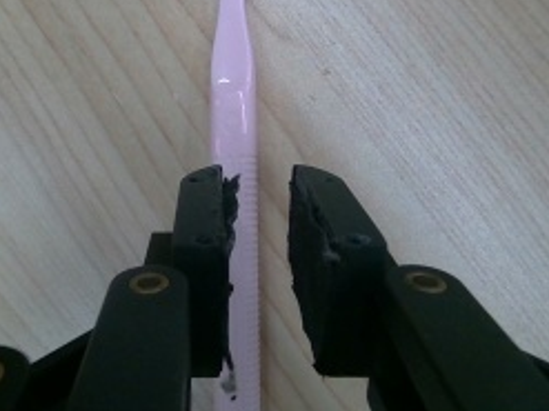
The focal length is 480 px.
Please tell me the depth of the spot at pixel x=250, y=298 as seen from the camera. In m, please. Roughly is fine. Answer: It's 0.12m away.
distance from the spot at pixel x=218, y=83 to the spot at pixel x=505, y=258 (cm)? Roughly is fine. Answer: 9cm
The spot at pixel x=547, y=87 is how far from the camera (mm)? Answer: Its depth is about 130mm.
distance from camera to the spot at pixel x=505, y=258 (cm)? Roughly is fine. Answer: The depth is 13cm.
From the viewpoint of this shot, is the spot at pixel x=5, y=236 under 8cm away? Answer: No.
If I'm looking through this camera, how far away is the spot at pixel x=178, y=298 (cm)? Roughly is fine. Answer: 7cm.
